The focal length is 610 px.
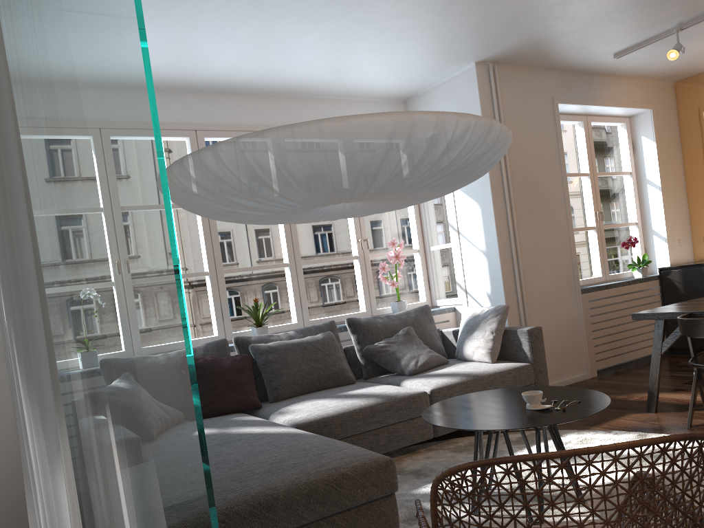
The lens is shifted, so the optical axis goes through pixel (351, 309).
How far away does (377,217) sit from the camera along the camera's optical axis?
54.3 meters

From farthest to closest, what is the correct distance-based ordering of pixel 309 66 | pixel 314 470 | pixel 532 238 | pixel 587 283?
pixel 587 283 → pixel 532 238 → pixel 309 66 → pixel 314 470

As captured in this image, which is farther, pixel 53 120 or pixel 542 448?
pixel 542 448

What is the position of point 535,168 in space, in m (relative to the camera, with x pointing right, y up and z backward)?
(1.59, 1.23, -5.27)

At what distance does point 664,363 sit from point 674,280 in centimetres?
86

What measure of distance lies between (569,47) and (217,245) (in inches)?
127

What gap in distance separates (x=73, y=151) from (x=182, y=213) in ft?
181

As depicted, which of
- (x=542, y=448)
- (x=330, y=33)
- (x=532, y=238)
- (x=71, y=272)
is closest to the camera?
(x=71, y=272)

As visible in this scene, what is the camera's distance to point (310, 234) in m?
54.3

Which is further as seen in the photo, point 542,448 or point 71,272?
point 542,448

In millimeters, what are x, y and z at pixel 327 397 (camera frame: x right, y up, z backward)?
(-155, -558, -3857)

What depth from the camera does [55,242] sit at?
5.67ft

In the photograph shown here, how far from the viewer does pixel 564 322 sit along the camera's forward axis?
17.7 feet

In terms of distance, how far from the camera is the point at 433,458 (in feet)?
12.1

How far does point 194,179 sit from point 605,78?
505cm

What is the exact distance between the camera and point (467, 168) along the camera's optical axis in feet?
7.53

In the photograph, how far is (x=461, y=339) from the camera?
15.3 feet

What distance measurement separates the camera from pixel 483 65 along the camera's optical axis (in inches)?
196

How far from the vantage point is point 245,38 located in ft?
12.8

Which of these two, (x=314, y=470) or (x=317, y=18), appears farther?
(x=317, y=18)

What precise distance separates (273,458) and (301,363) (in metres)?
1.58

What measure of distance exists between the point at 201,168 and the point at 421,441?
7.76ft

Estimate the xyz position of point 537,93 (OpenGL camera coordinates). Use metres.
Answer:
(1.62, 1.89, -5.31)
